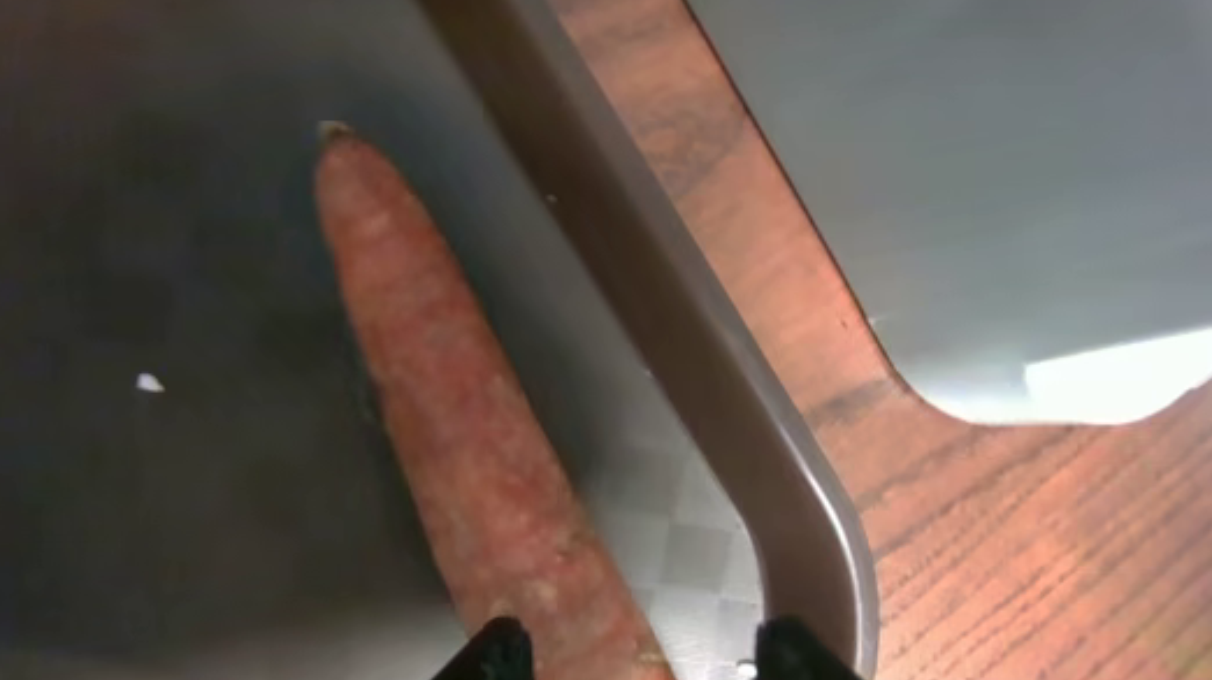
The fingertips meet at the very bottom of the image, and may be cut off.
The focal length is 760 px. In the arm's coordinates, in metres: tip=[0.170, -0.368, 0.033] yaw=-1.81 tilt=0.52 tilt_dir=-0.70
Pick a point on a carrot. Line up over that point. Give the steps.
Carrot: pixel (525, 565)
Going straight down, the gripper lands at: (604, 622)
Error right in the picture ≈ -0.011 m
Error up in the picture ≈ 0.009 m
Picture right, in the arm's axes = (cos(yaw), sin(yaw)) = (cos(-1.81), sin(-1.81)) = (-0.237, -0.972)
Picture up, in the arm's axes = (-sin(yaw), cos(yaw)) = (0.972, -0.237)
Move = error right × picture right + error up × picture up = -0.011 × (-0.237, -0.972) + 0.009 × (0.972, -0.237) = (0.011, 0.009) m
Goal = tip + move = (0.170, -0.368) + (0.011, 0.009) = (0.181, -0.359) m
Length of the move = √(0.011² + 0.009²) = 0.014 m
Lined up before the move (within 0.02 m)? 0.014 < 0.02, so yes
